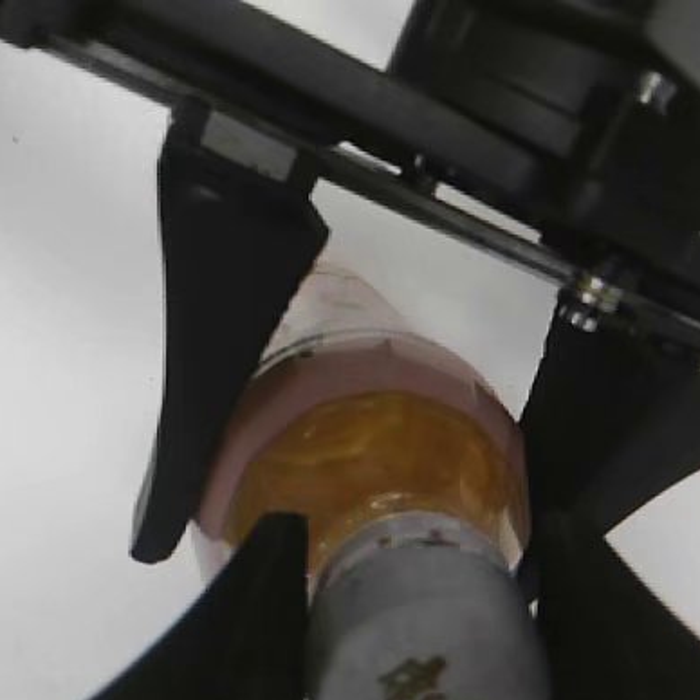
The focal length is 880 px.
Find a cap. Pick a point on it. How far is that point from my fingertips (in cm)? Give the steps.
Where the fingertips would meet: at (426, 585), depth ≈ 12.1 cm
Cap: at (424, 653), depth ≈ 10.3 cm
Forward = object depth - fingertip depth = 10.3 - 12.1 = -1.8 cm
Right of the fingertips ≈ 0.0 cm
Down from the fingertips ≈ 0.4 cm
Distance = √(forward² + right² + down²) = √((-1.8)² + 0.0² + 0.4²) = 1.8 cm
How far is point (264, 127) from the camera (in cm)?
13.5
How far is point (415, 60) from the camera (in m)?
0.125
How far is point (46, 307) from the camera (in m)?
0.301
